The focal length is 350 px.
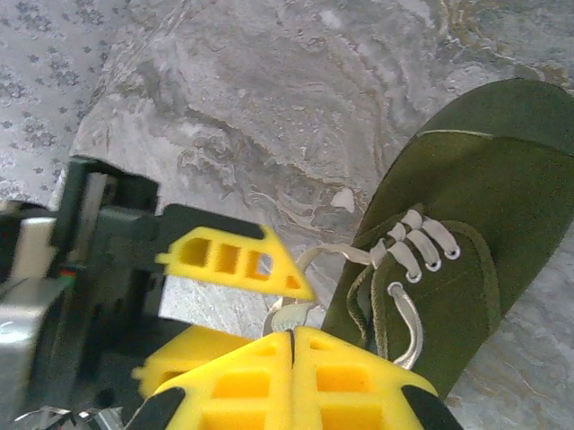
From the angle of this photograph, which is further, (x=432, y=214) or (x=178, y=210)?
(x=432, y=214)

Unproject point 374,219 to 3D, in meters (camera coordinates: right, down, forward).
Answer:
(0.055, 0.002, 0.224)

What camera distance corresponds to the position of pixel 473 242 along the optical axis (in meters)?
0.177

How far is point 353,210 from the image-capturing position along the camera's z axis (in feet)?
0.892

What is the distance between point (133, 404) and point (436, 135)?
0.674 ft

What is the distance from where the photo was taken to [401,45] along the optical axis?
28.0 centimetres

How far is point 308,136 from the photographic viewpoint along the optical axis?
1.023 feet

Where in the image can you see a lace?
[356, 255]

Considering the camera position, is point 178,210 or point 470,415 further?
point 470,415

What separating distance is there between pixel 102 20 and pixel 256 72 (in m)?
0.421

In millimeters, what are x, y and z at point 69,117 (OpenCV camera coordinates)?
(-387, -173, 615)

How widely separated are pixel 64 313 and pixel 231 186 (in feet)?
0.795

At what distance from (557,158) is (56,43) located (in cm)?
69.9

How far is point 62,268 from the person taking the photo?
0.122 meters

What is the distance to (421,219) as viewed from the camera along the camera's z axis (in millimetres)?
184

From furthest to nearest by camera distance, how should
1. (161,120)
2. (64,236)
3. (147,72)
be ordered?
(147,72) → (161,120) → (64,236)

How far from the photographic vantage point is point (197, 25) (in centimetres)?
45.2

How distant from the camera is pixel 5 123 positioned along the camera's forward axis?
1.813 feet
